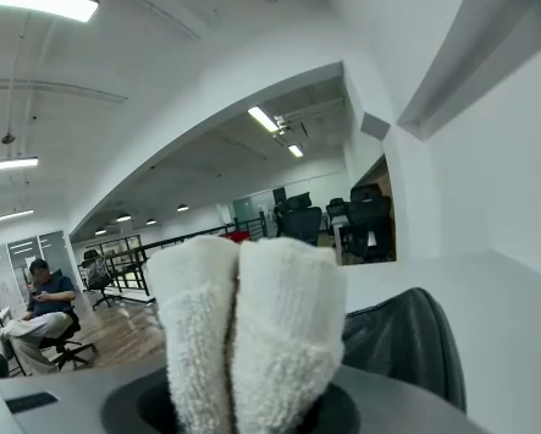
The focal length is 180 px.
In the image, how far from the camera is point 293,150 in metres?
5.59

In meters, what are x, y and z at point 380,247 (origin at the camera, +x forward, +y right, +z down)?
(1.994, 1.264, 0.301)

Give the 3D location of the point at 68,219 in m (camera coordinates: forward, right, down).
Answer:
(3.817, -6.304, -0.308)

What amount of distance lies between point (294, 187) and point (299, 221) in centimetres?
397.9

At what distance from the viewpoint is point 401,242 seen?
1427 mm

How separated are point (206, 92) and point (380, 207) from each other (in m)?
2.18

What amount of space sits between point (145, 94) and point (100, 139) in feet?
5.15

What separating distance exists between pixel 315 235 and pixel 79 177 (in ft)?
17.61

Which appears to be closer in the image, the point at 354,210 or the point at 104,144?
the point at 354,210

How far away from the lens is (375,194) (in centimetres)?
193.6

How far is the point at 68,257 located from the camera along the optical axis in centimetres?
372.5

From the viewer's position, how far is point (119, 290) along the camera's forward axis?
3.11 m

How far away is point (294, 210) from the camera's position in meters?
2.13

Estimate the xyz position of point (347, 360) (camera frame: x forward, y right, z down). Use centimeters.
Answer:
(17.1, 9.8, 15.9)

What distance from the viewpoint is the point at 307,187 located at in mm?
5807

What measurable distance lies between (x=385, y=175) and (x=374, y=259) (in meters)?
1.07

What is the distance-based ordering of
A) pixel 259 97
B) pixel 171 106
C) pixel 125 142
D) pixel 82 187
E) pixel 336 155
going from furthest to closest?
pixel 336 155, pixel 82 187, pixel 125 142, pixel 171 106, pixel 259 97

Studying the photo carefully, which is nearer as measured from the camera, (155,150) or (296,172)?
(155,150)

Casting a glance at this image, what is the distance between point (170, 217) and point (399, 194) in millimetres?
5503

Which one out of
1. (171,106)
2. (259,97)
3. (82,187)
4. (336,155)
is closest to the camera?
(259,97)

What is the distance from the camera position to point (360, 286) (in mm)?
519

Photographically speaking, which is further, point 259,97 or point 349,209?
point 349,209

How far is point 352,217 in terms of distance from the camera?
2.08 metres
